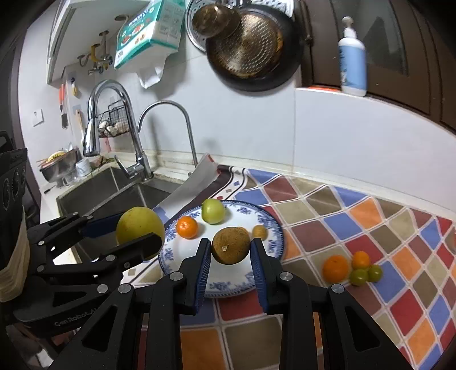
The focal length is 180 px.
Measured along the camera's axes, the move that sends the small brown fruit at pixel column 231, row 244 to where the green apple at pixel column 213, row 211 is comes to 32 mm left, 5 mm up and 209 mm forward.
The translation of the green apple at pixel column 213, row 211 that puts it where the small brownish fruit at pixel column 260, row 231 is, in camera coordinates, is 82 mm right, 33 mm down and 33 mm back.
